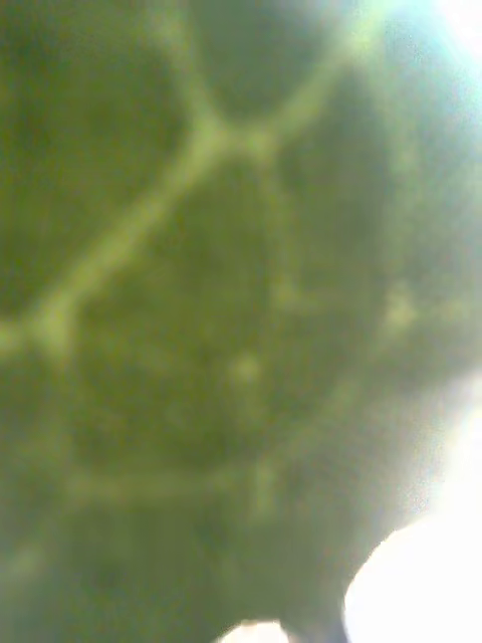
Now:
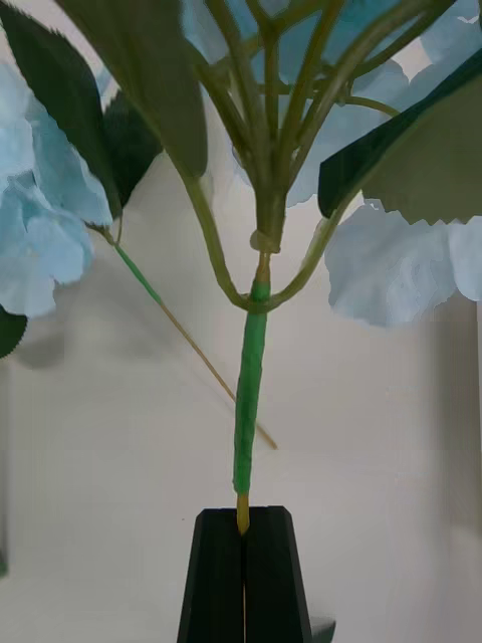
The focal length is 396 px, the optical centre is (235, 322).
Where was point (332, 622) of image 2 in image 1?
out of view
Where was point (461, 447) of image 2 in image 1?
out of view
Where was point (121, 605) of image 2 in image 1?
out of view
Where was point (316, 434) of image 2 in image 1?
out of view
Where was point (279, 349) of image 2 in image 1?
out of view
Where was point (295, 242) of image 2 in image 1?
out of view
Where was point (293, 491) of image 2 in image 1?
out of view
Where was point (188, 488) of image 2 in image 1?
out of view
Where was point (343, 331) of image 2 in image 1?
out of view
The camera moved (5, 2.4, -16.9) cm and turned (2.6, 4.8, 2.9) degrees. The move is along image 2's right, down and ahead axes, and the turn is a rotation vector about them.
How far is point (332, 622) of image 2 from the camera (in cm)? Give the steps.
Same point in image 1: out of view, so can't triangulate
Estimated depth ≈ 29.7 cm
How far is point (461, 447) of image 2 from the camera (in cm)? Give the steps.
Same point in image 1: out of view, so can't triangulate
Estimated depth ≈ 28.5 cm
